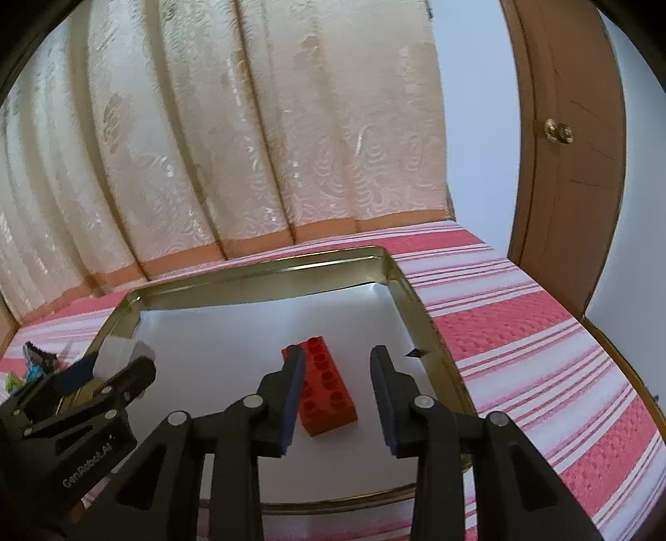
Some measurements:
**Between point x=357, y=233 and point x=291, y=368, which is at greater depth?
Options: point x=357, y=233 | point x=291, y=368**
point x=357, y=233

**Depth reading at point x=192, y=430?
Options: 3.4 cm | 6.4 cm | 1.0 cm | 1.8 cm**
6.4 cm

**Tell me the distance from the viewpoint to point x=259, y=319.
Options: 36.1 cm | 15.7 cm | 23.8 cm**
23.8 cm

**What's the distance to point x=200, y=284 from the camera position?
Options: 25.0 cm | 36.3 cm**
25.0 cm

